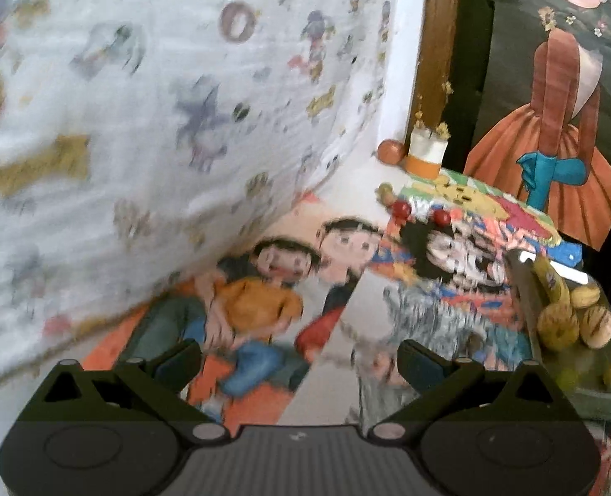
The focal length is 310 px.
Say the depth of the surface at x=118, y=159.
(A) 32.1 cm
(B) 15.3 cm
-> B
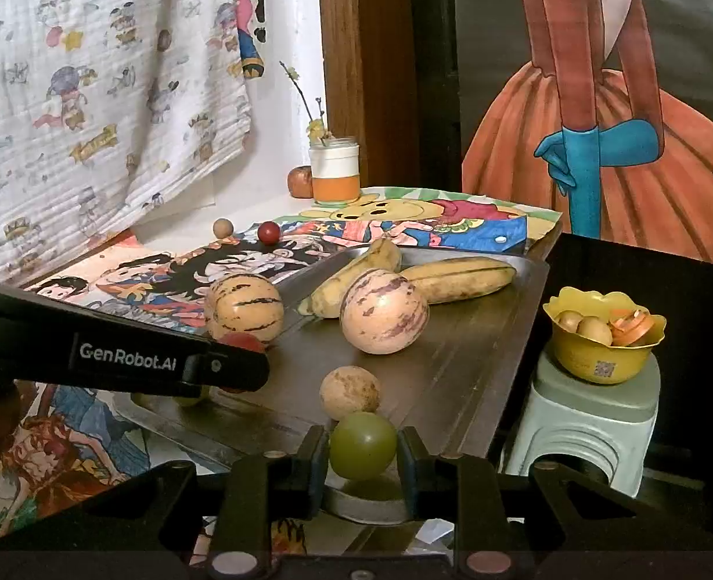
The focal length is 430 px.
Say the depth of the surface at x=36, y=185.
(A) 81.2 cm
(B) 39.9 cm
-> B
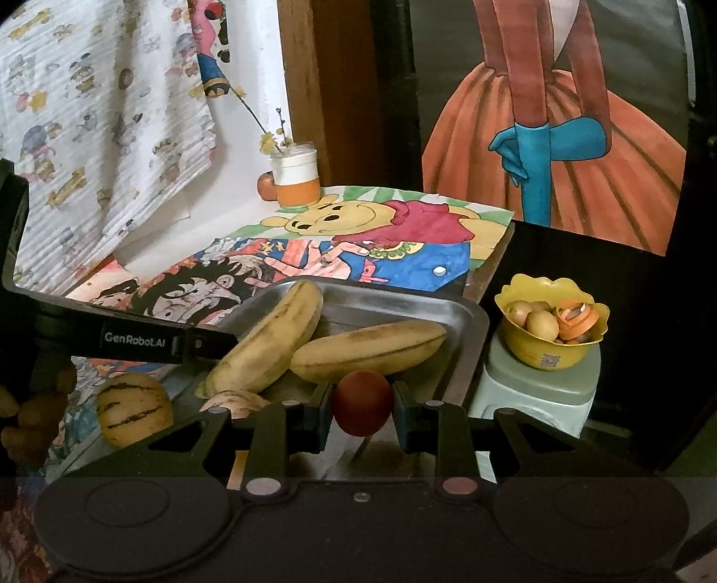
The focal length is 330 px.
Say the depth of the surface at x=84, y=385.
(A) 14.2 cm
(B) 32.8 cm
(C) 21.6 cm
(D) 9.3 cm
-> C
